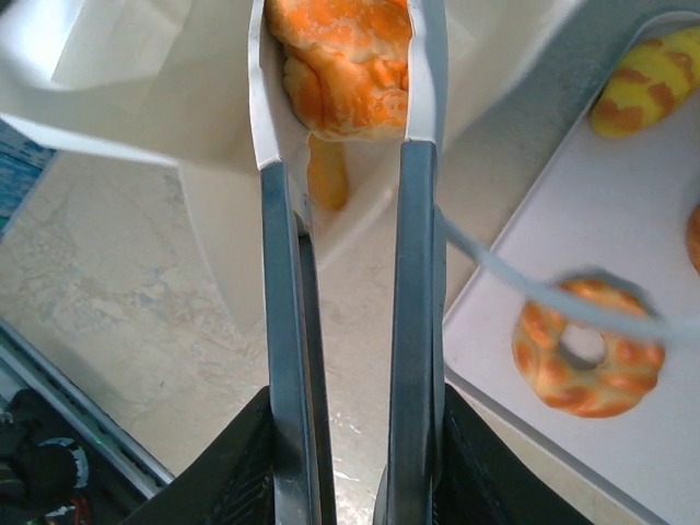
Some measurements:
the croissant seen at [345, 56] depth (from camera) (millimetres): 114
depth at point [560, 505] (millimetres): 52
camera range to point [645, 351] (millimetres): 314
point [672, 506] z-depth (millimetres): 311
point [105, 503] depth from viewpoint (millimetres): 408
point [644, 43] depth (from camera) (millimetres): 353
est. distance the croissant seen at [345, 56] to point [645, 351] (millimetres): 322
